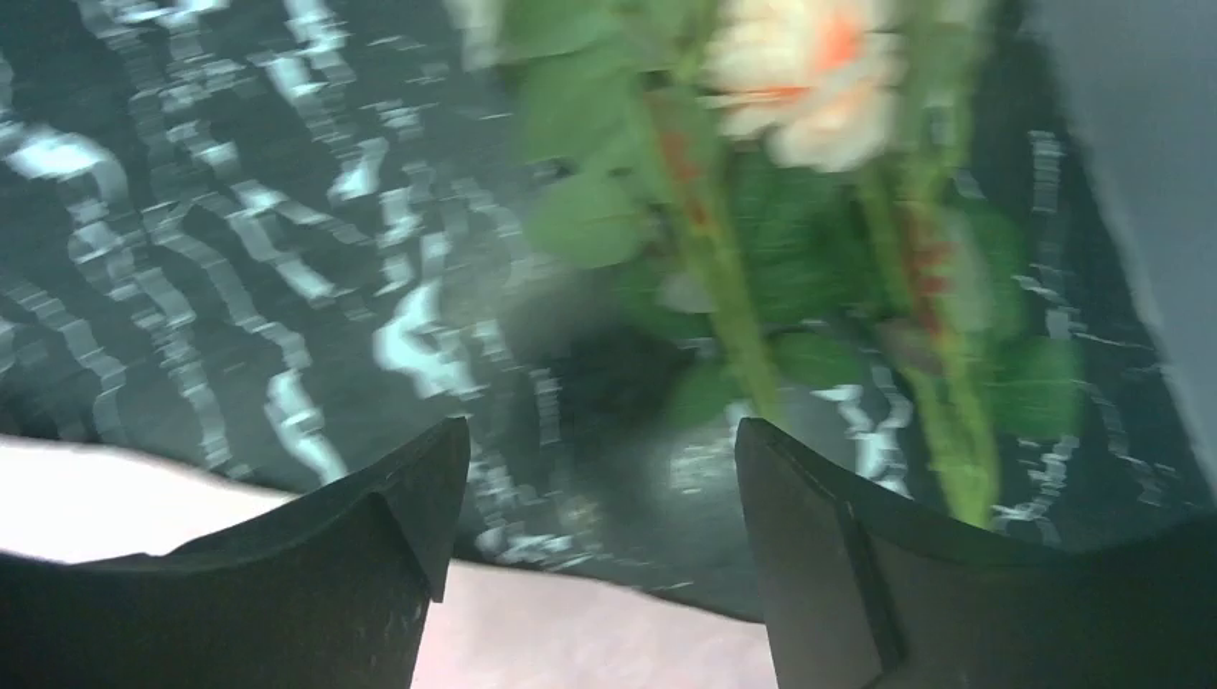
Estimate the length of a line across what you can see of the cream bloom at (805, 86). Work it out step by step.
Physical span ≈ 4.6 cm
Edges: (712, 86), (890, 86)
Span in the image = 890 − 712 = 178 px
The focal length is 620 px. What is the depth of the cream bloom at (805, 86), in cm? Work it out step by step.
Distance = focal length × physical span ÷ span in the image = 620 × 4.6 ÷ 178 = 16.0 cm
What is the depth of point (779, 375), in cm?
21.9
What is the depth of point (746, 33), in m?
0.165
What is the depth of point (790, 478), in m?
0.104
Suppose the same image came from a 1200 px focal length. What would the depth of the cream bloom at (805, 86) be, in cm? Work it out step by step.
Distance = focal length × physical span ÷ span in the image = 1200 × 4.6 ÷ 178 = 31.0 cm
